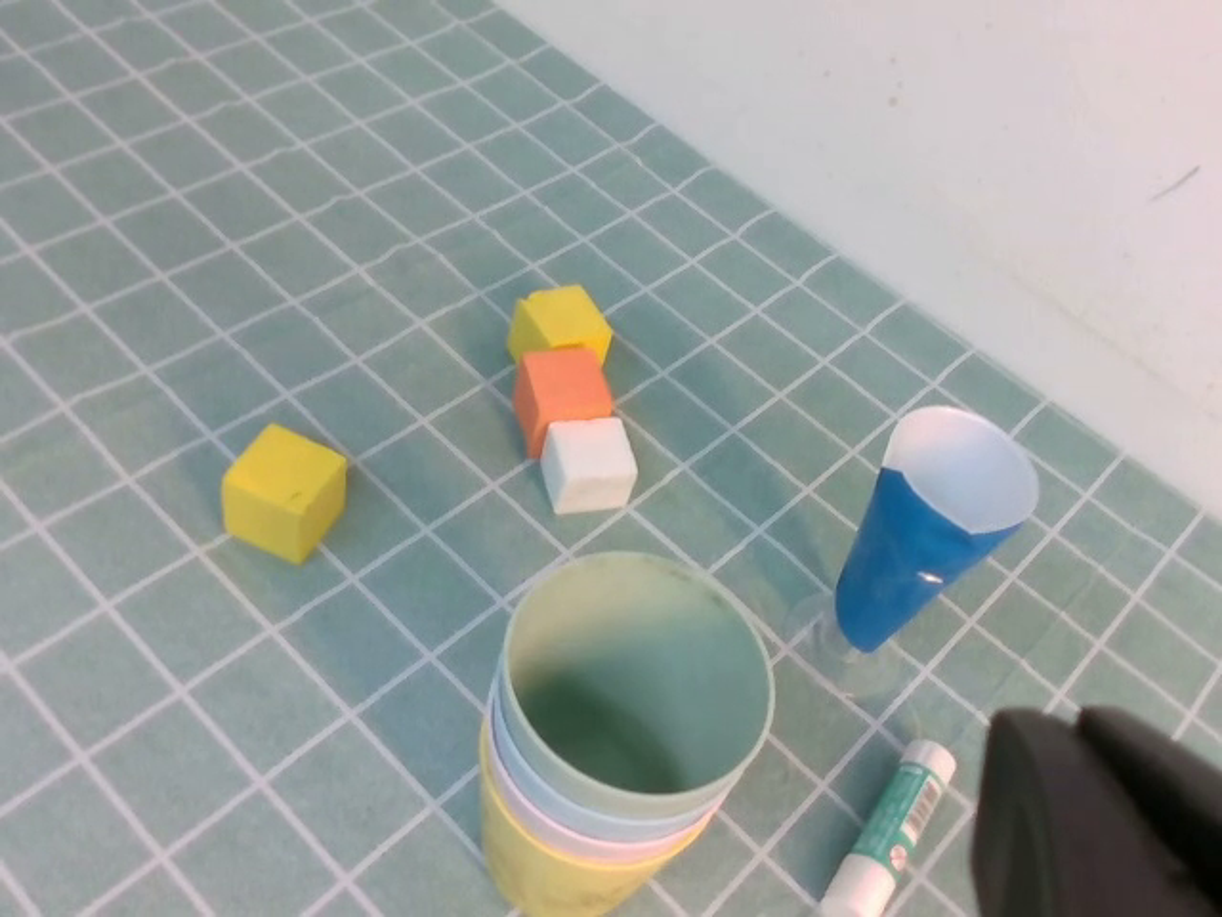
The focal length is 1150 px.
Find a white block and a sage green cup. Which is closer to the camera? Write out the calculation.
White block: at (587, 459), depth ≈ 51.4 cm
Sage green cup: at (634, 679), depth ≈ 38.1 cm
Compare the depths: 38.1 < 51.4
Closer: sage green cup
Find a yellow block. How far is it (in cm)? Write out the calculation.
Position in the image: (281, 491)
Endpoints: (230, 468), (335, 518)
Size in the image = √((335 - 230)² + (518 - 468)²) = 116 px
Actual size ≈ 4.8 cm
Distance = focal length × actual size / size in the image = 1150 × 4.8 / 116 = 47.6 cm
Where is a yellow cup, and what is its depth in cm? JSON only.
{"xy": [545, 883], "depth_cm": 36.5}
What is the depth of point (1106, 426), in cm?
64.3
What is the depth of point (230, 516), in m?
0.474
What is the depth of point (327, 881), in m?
0.399
